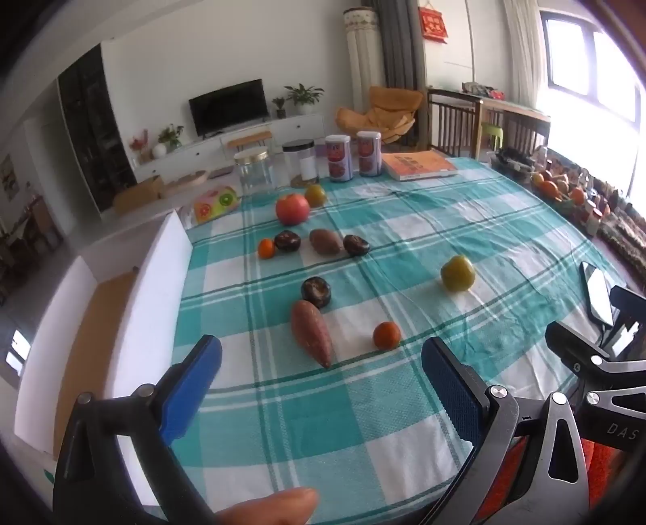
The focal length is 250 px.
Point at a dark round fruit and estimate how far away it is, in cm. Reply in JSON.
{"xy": [315, 288], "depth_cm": 32.5}
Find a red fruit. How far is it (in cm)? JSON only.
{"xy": [292, 208], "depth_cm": 46.8}
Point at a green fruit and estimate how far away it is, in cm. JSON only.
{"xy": [458, 274], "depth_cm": 30.1}
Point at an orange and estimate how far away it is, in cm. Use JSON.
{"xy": [386, 336], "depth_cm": 26.3}
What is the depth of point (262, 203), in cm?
59.0
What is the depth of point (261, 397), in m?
0.248
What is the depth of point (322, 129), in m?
2.559
